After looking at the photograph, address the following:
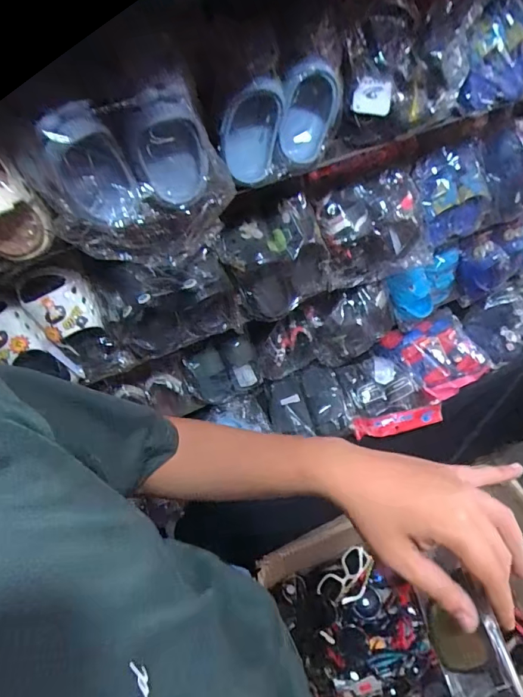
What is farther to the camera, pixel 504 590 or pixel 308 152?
pixel 308 152

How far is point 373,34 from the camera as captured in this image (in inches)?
20.06

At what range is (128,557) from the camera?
26.8cm

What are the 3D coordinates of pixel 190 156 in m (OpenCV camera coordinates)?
(-0.082, -0.223, 0.497)

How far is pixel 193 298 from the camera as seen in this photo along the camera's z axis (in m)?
0.63

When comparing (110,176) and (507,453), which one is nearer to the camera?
(110,176)

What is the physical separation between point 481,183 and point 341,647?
91.3cm

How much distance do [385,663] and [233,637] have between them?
0.67 meters

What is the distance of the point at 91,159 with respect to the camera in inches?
17.50

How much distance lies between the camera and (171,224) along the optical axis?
1.713 feet

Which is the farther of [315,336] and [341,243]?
[315,336]

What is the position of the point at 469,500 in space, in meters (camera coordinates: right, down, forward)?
(0.154, 0.112, 0.317)

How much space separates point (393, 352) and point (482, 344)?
0.21 meters

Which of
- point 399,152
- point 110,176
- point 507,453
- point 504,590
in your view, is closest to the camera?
point 504,590

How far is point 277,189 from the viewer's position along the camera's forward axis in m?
0.69

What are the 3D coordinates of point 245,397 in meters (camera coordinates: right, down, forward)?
(-0.038, 0.115, 1.002)

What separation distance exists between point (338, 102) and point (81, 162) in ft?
1.02

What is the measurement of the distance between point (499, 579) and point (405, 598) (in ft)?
2.33

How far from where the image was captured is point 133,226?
505mm

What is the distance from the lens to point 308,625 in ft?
2.83

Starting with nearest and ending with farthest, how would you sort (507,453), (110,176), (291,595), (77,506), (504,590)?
(77,506)
(504,590)
(110,176)
(291,595)
(507,453)

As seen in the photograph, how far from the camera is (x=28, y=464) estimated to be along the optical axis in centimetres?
25.0

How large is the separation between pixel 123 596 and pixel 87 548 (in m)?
0.03
